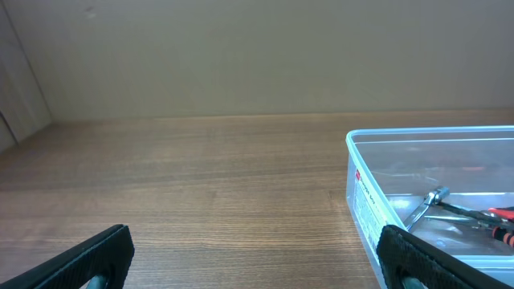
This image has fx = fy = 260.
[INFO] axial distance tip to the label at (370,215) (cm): 12.7
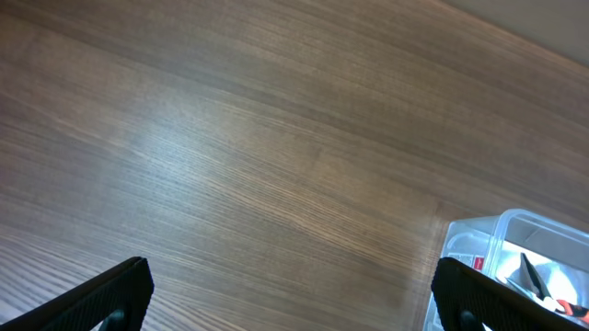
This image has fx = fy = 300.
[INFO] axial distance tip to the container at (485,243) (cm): 15.4
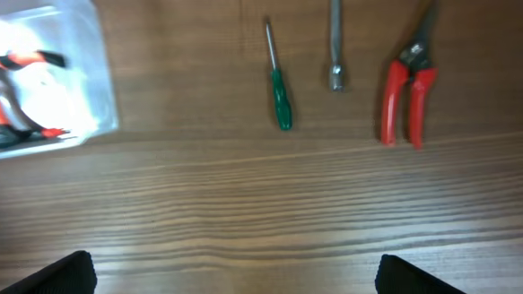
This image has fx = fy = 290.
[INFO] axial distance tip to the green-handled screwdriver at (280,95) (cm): 27.6
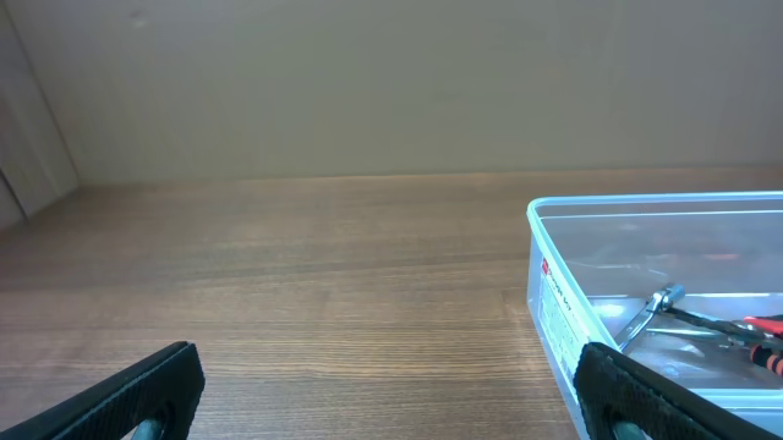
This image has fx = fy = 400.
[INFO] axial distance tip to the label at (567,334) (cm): 12.1
